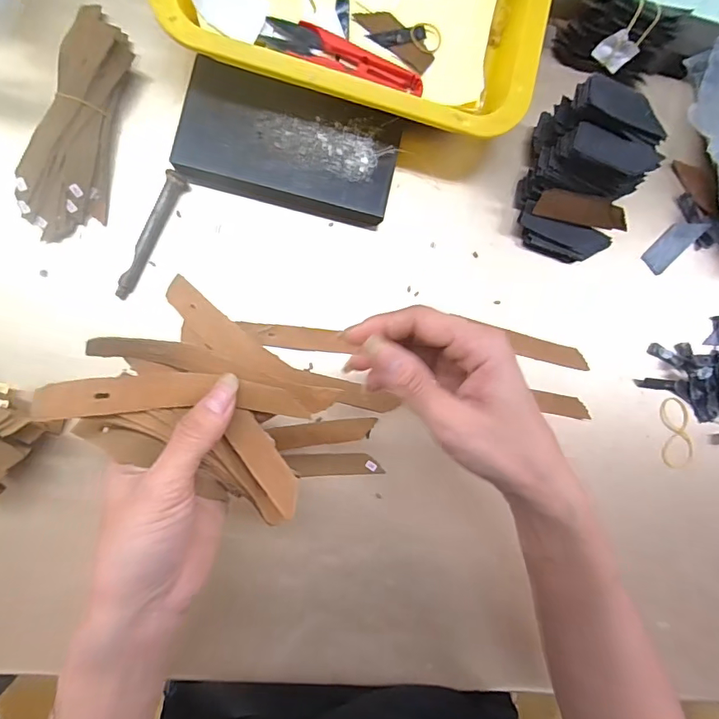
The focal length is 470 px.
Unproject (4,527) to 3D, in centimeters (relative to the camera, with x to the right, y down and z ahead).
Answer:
(-24.0, 11.4, 31.6)

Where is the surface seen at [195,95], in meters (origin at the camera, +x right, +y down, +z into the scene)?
(-0.113, -0.181, 0.319)

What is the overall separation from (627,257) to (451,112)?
20.0 centimetres

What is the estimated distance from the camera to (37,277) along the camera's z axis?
0.320 metres

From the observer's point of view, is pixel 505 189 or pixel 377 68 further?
pixel 505 189

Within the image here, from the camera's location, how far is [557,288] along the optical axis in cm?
38.7

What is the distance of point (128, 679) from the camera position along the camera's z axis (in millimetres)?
220

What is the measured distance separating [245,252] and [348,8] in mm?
187

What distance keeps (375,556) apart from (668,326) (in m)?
0.313

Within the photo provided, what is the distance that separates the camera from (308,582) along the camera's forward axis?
0.345 metres

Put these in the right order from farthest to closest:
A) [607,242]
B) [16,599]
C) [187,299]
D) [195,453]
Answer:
[607,242]
[16,599]
[187,299]
[195,453]

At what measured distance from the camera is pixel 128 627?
0.207 metres

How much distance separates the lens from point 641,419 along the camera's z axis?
0.386 meters

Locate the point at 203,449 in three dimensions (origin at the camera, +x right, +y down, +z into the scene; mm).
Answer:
(-73, 42, 216)

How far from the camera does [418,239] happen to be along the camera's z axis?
14.40 inches

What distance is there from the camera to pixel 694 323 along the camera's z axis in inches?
15.96

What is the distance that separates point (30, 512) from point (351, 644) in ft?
0.814

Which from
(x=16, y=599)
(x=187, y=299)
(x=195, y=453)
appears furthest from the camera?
(x=16, y=599)

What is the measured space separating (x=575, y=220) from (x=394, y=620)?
0.339 metres

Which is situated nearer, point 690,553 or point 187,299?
point 187,299

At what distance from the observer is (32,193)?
30.3 centimetres

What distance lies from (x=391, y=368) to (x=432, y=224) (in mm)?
185

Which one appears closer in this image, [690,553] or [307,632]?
[307,632]
